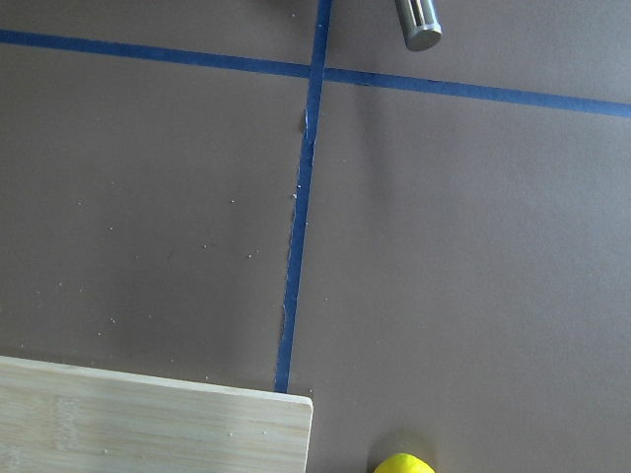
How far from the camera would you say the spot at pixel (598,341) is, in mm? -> The camera is separated from the spot at pixel (598,341) by 347 millimeters.
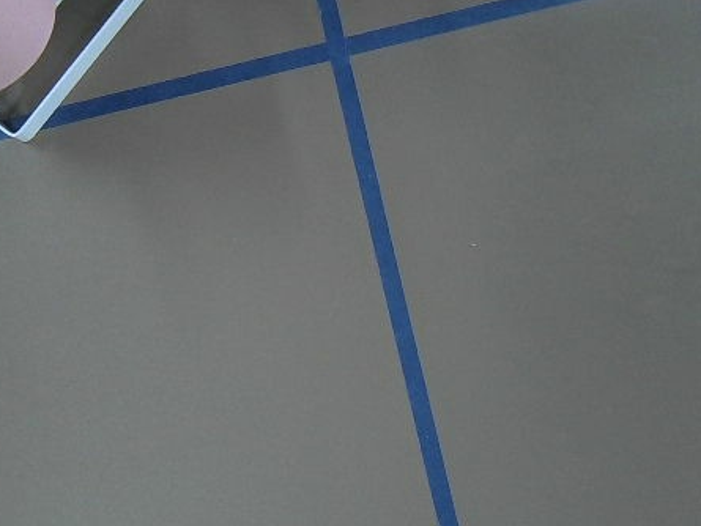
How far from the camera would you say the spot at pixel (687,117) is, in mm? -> The camera is separated from the spot at pixel (687,117) by 381 millimeters.
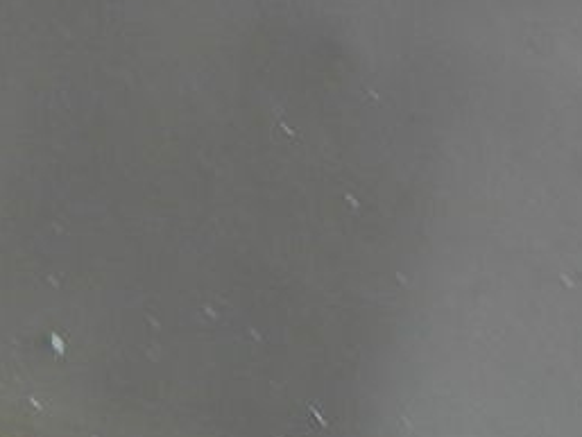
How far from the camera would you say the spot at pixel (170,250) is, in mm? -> The camera is separated from the spot at pixel (170,250) by 335 millimeters.
